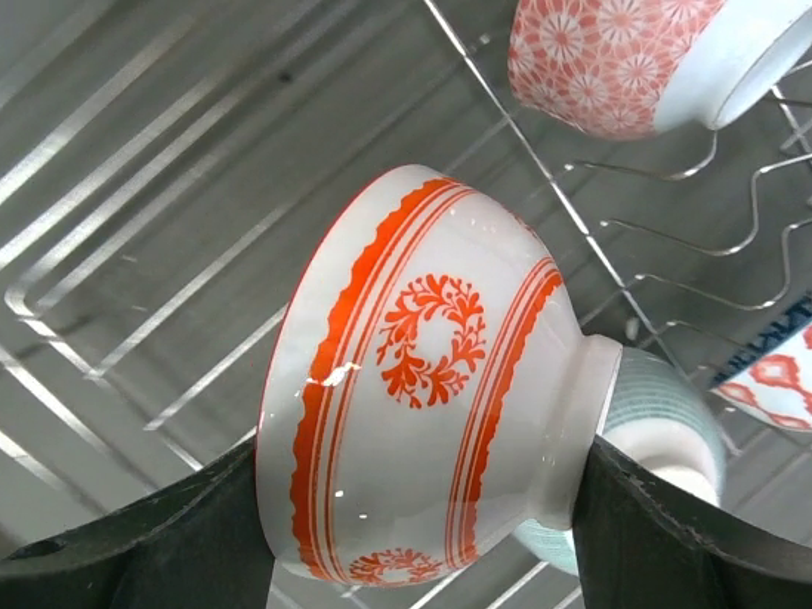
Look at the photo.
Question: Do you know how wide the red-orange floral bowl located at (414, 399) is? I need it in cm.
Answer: That'd be about 6.8 centimeters.

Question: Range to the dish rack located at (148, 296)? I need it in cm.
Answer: It's about 24.7 centimeters away.

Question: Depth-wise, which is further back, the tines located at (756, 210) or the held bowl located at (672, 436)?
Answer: the tines

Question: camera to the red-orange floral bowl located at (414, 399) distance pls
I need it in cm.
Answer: About 11.2 centimeters from the camera.

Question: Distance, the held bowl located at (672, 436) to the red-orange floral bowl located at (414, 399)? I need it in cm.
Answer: I'd say 15.5 centimeters.

